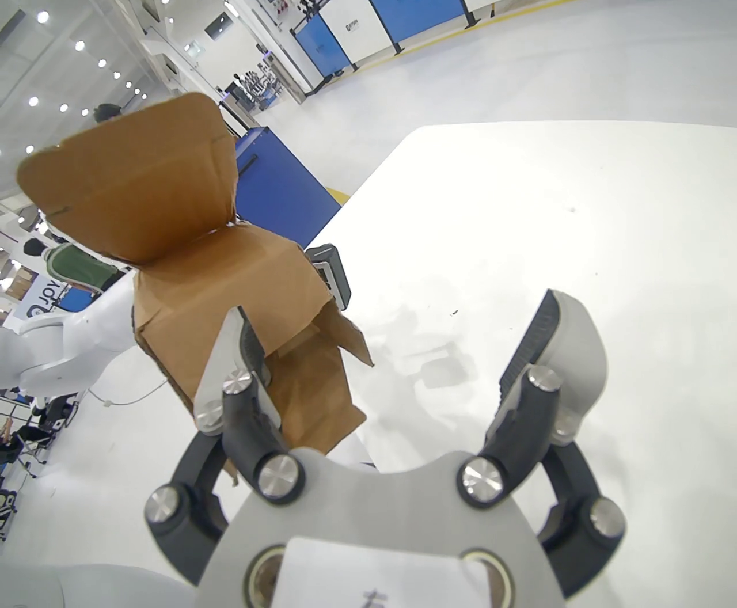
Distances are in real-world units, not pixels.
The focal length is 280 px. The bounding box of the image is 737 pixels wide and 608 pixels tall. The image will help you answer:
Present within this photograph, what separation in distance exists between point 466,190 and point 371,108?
3487mm

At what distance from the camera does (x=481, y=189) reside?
0.484 metres

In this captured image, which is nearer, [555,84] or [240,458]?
[240,458]

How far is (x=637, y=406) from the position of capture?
0.773ft

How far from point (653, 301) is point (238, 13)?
765.3 centimetres

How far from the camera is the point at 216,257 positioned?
0.146m

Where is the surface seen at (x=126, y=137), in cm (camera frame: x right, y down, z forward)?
(-9.8, -6.0, 9.6)

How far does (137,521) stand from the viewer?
5.149 ft

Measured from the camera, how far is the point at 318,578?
45 mm

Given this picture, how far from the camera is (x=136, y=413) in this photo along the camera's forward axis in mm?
2364

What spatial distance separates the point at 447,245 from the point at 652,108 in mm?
1576

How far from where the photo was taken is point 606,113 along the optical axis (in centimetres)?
133.5

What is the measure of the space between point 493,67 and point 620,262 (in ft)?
8.919

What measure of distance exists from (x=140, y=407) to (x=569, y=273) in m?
3.429

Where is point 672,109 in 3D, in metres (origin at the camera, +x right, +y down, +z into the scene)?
(1.300, -0.829, 1.139)

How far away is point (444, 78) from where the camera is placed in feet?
8.572

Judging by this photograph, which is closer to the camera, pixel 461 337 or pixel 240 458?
pixel 240 458

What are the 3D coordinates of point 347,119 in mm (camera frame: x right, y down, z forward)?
(-443, -2306, 3575)

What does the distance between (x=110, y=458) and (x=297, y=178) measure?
290.8 centimetres

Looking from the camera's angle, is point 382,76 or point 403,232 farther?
point 382,76

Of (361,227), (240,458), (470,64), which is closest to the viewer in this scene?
(240,458)

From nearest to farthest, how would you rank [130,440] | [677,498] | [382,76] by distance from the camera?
[677,498], [130,440], [382,76]

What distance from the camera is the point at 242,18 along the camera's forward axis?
483.3 cm
